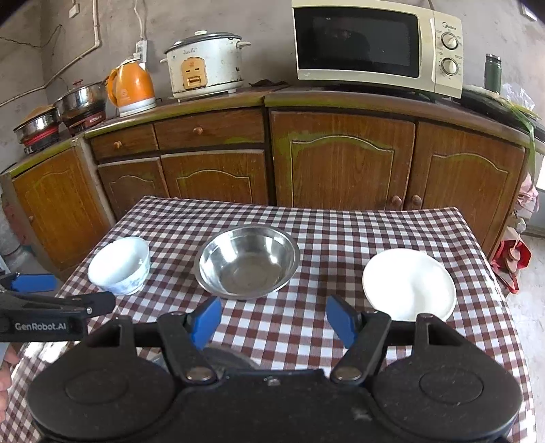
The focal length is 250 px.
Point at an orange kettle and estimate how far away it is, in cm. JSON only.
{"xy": [131, 85], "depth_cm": 73.0}
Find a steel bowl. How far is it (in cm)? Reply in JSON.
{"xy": [247, 262], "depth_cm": 45.3}
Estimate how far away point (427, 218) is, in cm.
52.8
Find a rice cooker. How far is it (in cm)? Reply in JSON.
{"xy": [204, 65], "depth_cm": 64.2}
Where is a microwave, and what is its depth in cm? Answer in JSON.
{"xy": [375, 44], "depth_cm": 46.1}
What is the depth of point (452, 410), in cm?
3.5
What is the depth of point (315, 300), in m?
0.383
